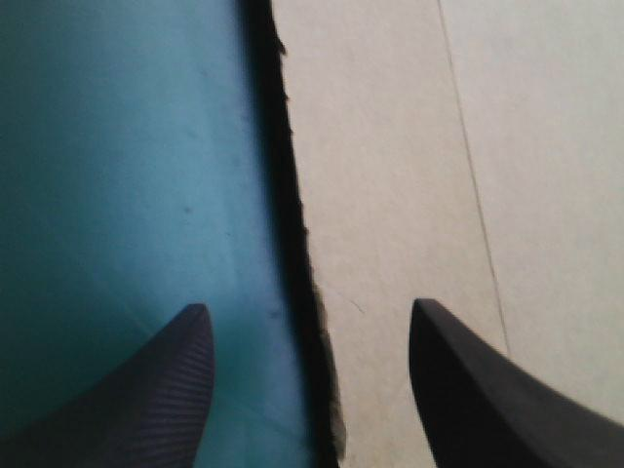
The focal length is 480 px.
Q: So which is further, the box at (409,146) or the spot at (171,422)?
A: The box at (409,146).
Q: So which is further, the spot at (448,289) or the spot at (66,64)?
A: The spot at (448,289).
